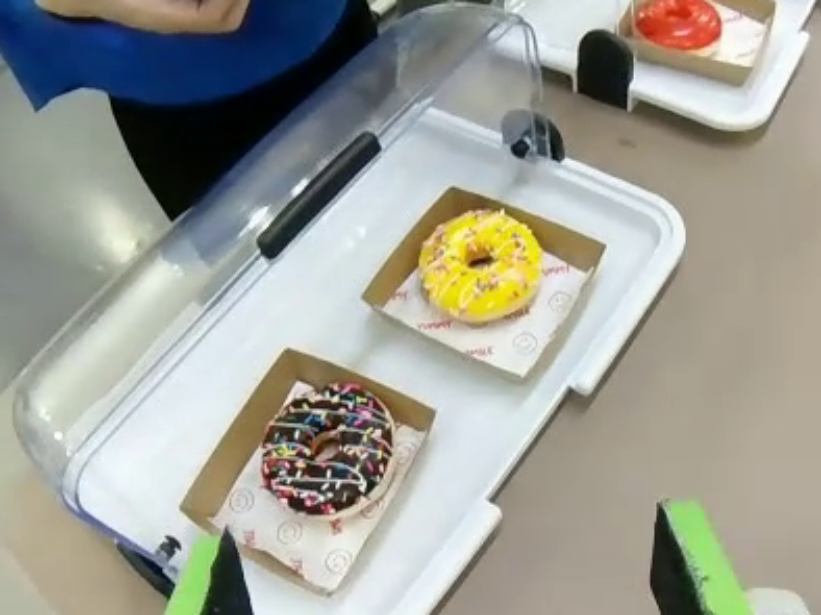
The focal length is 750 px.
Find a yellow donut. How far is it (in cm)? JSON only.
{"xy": [478, 267], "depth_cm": 58.4}
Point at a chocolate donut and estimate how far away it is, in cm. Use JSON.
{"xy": [326, 449], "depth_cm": 49.6}
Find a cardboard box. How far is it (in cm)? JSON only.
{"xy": [757, 7], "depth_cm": 70.0}
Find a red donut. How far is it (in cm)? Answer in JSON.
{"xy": [678, 21], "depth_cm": 67.9}
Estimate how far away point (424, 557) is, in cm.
46.8
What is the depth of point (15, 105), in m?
2.532
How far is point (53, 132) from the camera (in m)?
2.374
